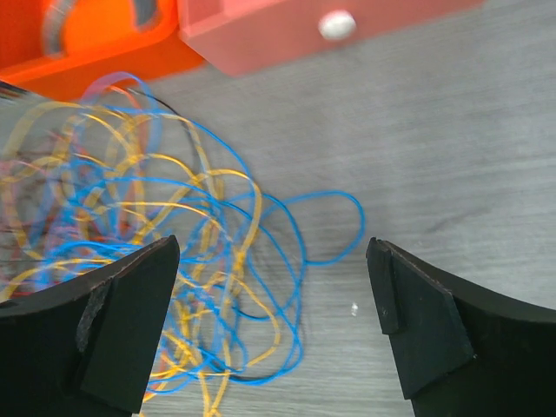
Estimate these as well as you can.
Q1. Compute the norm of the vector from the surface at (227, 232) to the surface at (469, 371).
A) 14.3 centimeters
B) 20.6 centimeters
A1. B) 20.6 centimeters

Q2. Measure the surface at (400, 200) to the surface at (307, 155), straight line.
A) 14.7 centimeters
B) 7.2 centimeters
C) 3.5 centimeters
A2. B) 7.2 centimeters

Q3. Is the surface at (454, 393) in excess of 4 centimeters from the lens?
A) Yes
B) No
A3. A) Yes

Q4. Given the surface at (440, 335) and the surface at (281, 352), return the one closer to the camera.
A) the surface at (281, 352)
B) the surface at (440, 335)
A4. B) the surface at (440, 335)

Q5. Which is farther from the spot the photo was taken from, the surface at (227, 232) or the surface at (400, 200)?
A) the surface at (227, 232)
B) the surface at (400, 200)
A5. A) the surface at (227, 232)

